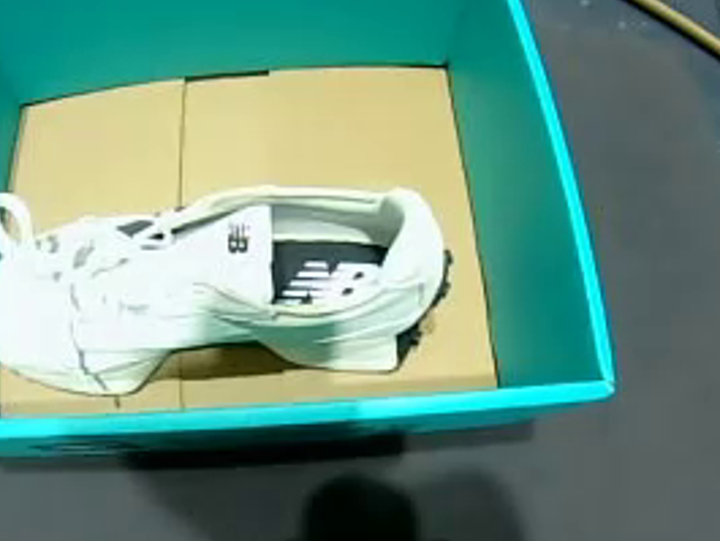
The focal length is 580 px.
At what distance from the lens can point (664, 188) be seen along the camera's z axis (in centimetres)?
45.8

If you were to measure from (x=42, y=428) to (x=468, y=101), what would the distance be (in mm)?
344

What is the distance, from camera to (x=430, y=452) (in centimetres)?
35.8

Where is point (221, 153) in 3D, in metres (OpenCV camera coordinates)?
(-0.101, -0.088, 0.412)

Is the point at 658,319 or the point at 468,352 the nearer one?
the point at 468,352

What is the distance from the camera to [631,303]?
414 millimetres

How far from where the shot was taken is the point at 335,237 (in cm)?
34.5

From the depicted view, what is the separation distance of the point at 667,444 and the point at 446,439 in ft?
0.582

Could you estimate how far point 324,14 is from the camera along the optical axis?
0.391 m

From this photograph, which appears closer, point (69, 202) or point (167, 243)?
point (167, 243)

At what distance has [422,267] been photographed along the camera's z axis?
0.277 m

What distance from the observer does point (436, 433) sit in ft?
1.189

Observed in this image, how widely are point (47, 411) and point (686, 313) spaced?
0.487 metres

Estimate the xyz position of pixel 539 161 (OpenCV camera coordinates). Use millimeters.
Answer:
(96, -62, 300)

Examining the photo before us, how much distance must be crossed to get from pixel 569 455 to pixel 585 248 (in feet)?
0.579

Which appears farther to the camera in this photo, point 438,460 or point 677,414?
point 677,414

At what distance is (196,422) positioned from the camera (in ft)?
0.713

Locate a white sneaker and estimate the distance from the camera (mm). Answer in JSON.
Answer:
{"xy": [207, 289], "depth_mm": 266}
